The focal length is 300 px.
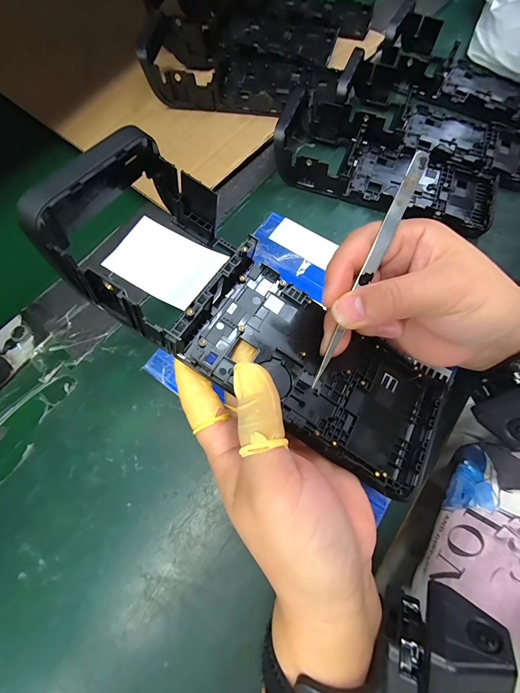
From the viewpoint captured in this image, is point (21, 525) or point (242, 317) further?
point (21, 525)

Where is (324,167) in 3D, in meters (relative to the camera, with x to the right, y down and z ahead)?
(0.060, -0.168, 0.280)

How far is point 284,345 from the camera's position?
0.549 feet

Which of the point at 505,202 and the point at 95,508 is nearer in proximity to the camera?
the point at 95,508

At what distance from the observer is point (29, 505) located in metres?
0.21

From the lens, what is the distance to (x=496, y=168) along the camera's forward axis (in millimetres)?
302

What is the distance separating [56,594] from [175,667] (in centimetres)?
8.9

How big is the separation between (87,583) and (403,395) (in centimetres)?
23.7

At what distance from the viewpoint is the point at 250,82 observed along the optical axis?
1.098 feet

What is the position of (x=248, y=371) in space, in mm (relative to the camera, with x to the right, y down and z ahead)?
(-5, 11, 129)

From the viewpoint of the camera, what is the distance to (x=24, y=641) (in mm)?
187

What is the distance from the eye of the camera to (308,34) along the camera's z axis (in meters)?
0.37

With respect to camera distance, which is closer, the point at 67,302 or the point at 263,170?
the point at 67,302

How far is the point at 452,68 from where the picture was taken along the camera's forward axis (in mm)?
363

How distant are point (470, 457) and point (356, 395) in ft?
0.38

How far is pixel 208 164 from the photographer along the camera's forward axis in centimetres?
30.5

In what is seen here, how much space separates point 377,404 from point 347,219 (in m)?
0.20

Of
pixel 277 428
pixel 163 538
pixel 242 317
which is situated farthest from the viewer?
pixel 163 538

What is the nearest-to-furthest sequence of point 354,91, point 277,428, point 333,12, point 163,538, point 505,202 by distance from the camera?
point 277,428 < point 163,538 < point 505,202 < point 354,91 < point 333,12

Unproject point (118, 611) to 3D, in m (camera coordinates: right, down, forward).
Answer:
(-0.091, 0.171, 0.192)

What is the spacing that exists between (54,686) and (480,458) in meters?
0.31

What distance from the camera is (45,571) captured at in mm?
200

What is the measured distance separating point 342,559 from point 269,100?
406 millimetres
